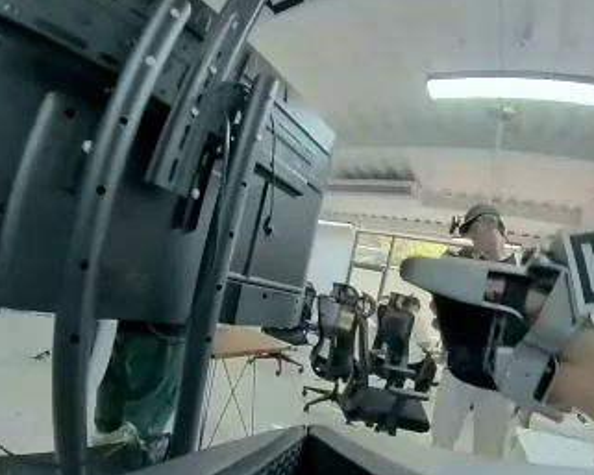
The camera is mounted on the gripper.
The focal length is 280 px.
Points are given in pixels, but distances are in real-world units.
Measured point to point, the spot at pixel (543,376) and the spot at pixel (247,259) are 24.0 inches apart.
The spot at pixel (543,376) is at a depth of 5.8 inches.
The spot at pixel (363,178) is at a depth of 174.7 inches.
Measured from the camera, the spot at pixel (247,259) is 26.5 inches away.
